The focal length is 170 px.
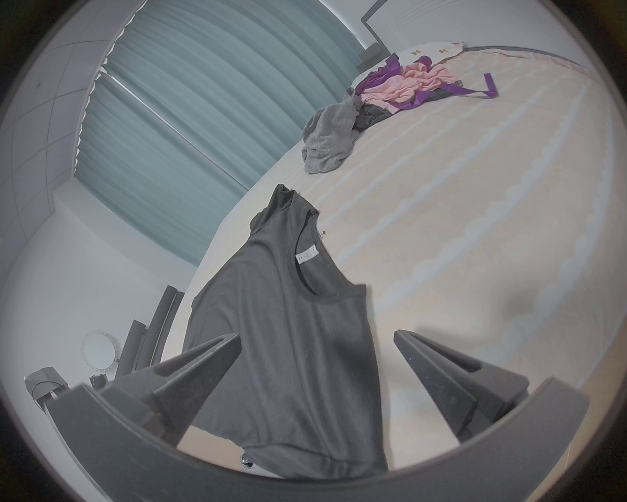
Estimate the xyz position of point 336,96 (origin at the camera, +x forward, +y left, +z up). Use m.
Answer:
(1.117, -0.197, 1.310)

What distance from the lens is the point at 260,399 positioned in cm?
15.0

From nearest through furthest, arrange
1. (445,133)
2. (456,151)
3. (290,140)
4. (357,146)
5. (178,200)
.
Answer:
1. (456,151)
2. (445,133)
3. (357,146)
4. (290,140)
5. (178,200)

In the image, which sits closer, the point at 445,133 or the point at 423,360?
the point at 423,360

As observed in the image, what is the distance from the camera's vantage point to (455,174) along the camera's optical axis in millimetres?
139

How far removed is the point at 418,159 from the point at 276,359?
1.018ft

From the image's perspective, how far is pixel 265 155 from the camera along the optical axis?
4.655ft

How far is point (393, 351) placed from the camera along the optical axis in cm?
10.6

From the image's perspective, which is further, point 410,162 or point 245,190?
point 245,190

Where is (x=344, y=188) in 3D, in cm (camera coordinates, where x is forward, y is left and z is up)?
(27.5, -5.3, 10.6)

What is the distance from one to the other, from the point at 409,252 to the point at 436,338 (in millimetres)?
76

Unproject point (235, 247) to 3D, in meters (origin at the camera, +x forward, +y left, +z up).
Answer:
(0.538, 0.260, 0.013)

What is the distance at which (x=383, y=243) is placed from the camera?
0.17 metres

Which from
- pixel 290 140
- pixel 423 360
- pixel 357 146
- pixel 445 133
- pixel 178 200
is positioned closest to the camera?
pixel 423 360

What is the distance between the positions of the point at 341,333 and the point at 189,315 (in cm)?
68.3

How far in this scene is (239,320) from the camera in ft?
0.88

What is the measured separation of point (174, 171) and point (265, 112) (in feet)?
3.65

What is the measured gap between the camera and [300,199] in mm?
352

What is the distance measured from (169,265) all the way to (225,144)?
189.0 cm

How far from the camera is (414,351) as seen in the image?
68 mm

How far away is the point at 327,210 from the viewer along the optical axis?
0.893 ft

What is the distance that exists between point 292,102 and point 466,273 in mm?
1654

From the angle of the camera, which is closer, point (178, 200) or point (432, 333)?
point (432, 333)
